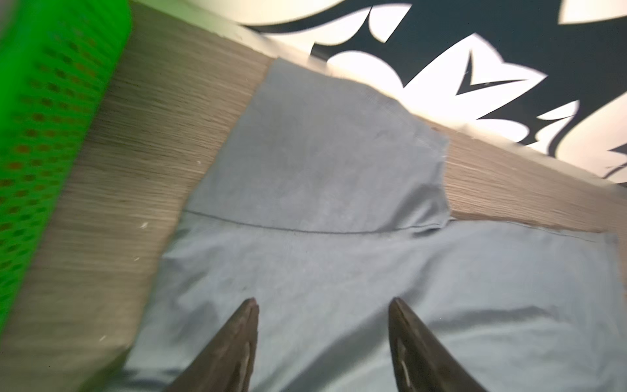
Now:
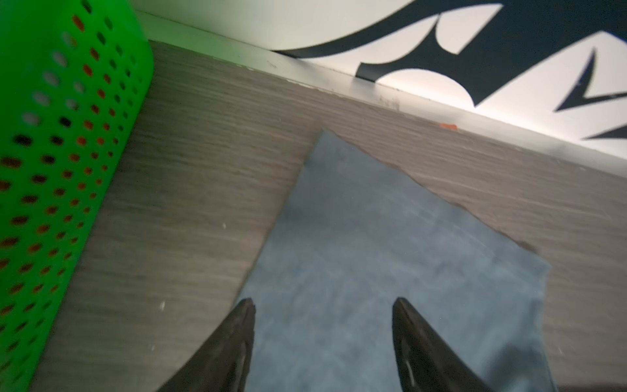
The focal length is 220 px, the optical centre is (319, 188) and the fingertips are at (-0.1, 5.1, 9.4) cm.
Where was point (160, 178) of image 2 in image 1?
[139, 119]
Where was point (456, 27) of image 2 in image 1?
[382, 20]
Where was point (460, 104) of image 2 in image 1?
[392, 85]
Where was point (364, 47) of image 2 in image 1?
[316, 29]
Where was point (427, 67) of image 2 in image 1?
[366, 51]
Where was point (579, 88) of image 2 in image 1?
[467, 76]
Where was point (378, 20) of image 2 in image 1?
[326, 7]
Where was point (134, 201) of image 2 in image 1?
[114, 137]
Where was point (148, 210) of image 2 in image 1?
[128, 145]
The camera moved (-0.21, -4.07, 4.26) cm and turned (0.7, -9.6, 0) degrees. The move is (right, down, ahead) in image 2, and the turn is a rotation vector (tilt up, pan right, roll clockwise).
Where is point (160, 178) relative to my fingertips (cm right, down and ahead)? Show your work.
Match in image 1: (139, 119)
Lens distortion: small, but non-square pixels can throw off triangulation
Depth ≈ 14.4 cm
Right of the camera = (x - centre x) * depth / focal length = (160 - 319) * 14.4 / 220 = -10.4 cm
Down from the camera = (y - centre y) * depth / focal length = (178 - 188) * 14.4 / 220 = -0.7 cm
Offset = (right, down, depth) - fingertips = (-10.4, -0.7, 14.4) - (-0.1, 5.1, 9.4) = (-10.3, -5.8, 5.0) cm
If I closed now, would that point be between the fingertips? no
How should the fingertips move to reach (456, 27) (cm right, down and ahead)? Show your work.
Match in image 1: (382, 20)
Lens distortion: small
Without the rotation = (382, 20) rotated by (-0.7, 9.6, 0) degrees = (423, 13)
Parallax in x = 423 - 456 = -33 px
Pixels from centre = 423 - 319 = 104 px
Depth = (focal length * move right - pixels from centre * move ahead) / parallax = (220 * (-0.21) - 104 * 4.26) / (-33) = (-46.2 - 443.04) / (-33) = -489.24 / (-33) = 14.8 cm
Right of the camera ≈ 9.2 cm
Down from the camera ≈ -10.2 cm
Offset = (right, down, depth) - fingertips = (9.2, -10.2, 14.8) - (-0.1, 5.1, 9.4) = (9.3, -15.3, 5.4) cm
If I closed now, would that point be between the fingertips? no
